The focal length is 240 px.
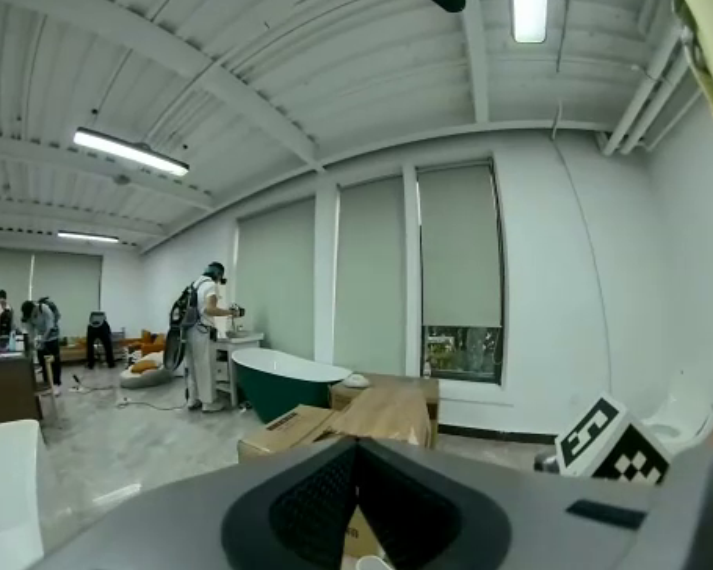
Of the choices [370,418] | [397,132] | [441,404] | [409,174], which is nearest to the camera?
[370,418]

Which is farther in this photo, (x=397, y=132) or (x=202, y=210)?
(x=202, y=210)

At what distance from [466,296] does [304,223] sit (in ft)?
6.47

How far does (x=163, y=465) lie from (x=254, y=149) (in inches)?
120.05

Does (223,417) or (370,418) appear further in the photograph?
(223,417)

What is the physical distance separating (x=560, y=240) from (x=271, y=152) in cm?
296.4

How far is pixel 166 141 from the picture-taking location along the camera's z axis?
1935 mm

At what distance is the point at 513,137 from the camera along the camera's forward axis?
1.86 m

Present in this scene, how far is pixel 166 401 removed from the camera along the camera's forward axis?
2096 millimetres

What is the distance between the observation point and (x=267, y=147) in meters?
2.40

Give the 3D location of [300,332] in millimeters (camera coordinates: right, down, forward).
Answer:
(-665, 554, 2689)

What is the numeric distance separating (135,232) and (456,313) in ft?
17.72

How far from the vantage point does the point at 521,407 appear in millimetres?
1617

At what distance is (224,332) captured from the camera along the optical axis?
101.88 inches

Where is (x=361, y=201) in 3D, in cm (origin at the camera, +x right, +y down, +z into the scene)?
(5.3, -92.1, 257.4)

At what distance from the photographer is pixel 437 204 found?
2.25 metres

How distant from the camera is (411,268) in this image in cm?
223.5

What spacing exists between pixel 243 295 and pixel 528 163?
361.0 cm

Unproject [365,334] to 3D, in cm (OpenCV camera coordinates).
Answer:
(9.9, 50.4, 238.5)

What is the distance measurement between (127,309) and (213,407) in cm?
469.8

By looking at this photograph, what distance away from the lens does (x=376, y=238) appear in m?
2.45

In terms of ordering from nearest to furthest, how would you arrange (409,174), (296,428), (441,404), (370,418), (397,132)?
(370,418) → (296,428) → (441,404) → (397,132) → (409,174)

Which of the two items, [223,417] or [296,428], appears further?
[223,417]
